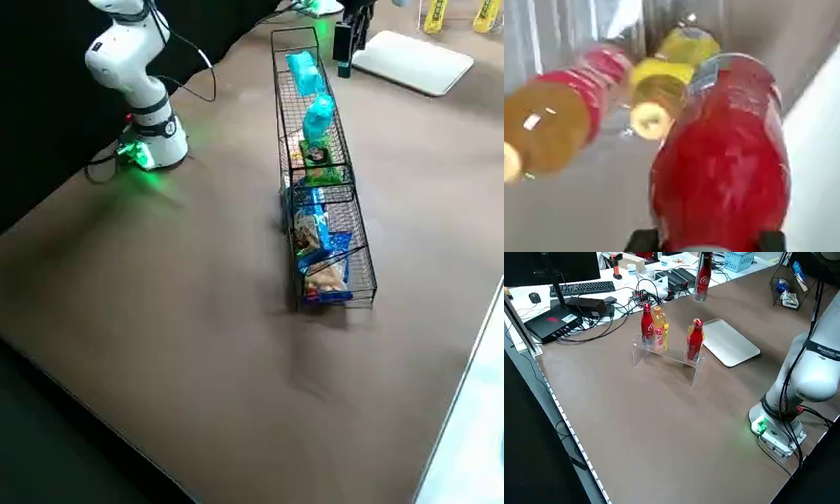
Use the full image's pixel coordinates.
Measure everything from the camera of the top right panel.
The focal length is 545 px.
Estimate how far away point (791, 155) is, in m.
0.628
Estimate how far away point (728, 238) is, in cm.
14.5
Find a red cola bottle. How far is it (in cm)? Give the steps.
Location: (716, 174)
Opposite edges: (655, 218), (781, 223)
Size in the image = √((781 - 655)² + (223 - 218)²) = 126 px
Actual size ≈ 3.9 cm
Distance from the camera = focal length × actual size / size in the image = 545 × 3.9 / 126 = 16.9 cm
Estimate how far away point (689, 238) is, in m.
0.145
